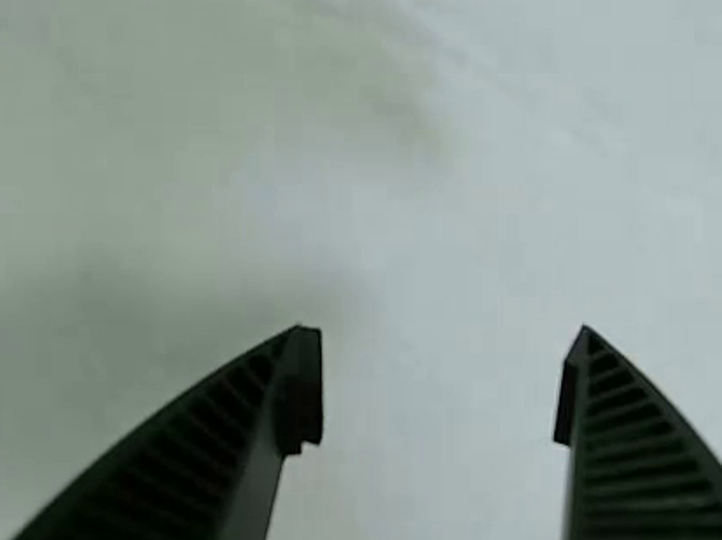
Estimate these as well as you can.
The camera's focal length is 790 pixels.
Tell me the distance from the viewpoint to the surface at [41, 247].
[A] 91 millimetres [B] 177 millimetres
[B]
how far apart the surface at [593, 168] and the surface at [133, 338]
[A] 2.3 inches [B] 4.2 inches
[B]
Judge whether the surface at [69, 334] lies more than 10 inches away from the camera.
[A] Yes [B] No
[B]
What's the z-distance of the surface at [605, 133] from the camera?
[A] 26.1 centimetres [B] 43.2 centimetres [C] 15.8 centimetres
[C]
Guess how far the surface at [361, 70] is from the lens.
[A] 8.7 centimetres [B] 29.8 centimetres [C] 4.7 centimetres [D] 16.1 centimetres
[D]
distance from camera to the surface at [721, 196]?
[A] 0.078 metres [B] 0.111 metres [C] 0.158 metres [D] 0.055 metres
[C]
